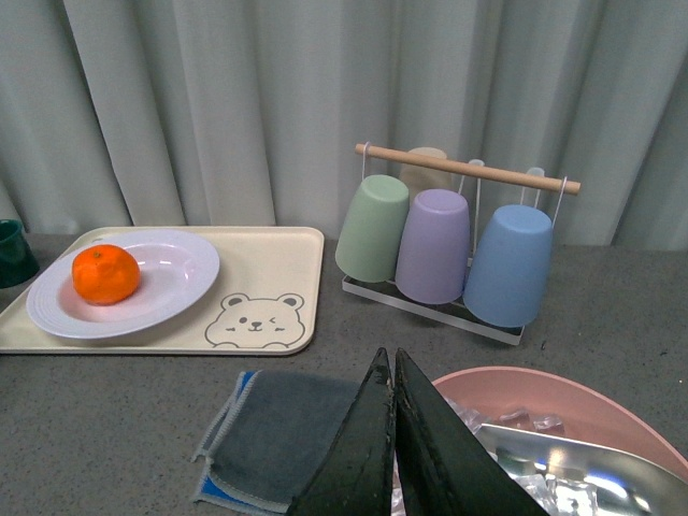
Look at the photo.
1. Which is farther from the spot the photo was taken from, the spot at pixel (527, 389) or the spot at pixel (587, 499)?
The spot at pixel (527, 389)
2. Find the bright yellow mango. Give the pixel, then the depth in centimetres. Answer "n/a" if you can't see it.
n/a
